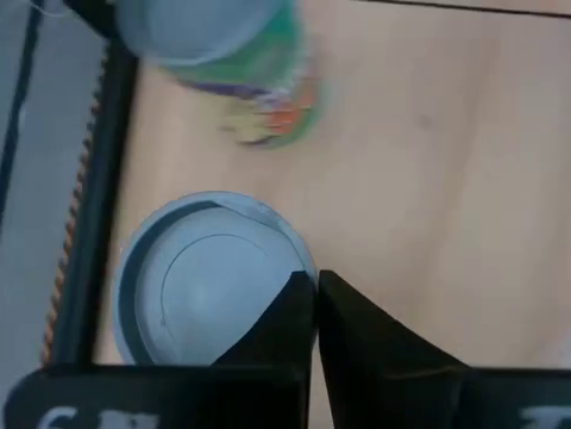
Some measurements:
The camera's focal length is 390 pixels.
Question: Tell me the distance from the viewpoint to the can located at (x=202, y=286).
(a) 3.0 centimetres
(b) 5.8 centimetres
(c) 11.1 centimetres
Answer: (c)

Question: Compute the depth of the spot at pixel (x=204, y=265) in camera coordinates.
(a) 7.4 centimetres
(b) 11.2 centimetres
(c) 17.1 centimetres
Answer: (b)

Question: Depth of the spot at pixel (x=124, y=116) from the viewer?
(a) 28.7 centimetres
(b) 50.8 centimetres
Answer: (a)

Question: I wonder if the spot at pixel (x=265, y=371) is further away from the camera than the spot at pixel (x=403, y=353).
(a) No
(b) Yes
Answer: (a)

Question: Tell me the distance between the camera and the spot at pixel (x=312, y=166).
(a) 20.3 centimetres
(b) 31.6 centimetres
Answer: (a)

Question: i need the depth for the spot at pixel (x=538, y=300)
(a) 16.4 centimetres
(b) 31.3 centimetres
(c) 8.6 centimetres
Answer: (a)

Question: In this picture, how far from the camera is the spot at pixel (x=539, y=250)?
(a) 16.8 centimetres
(b) 7.4 centimetres
(c) 11.2 centimetres
Answer: (a)

